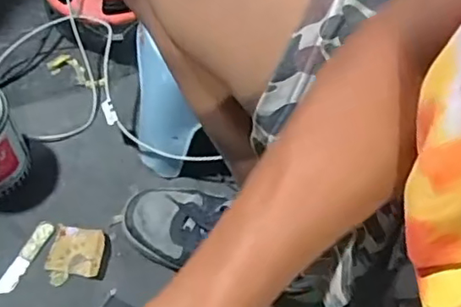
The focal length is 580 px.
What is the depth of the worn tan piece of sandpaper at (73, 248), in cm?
70.9
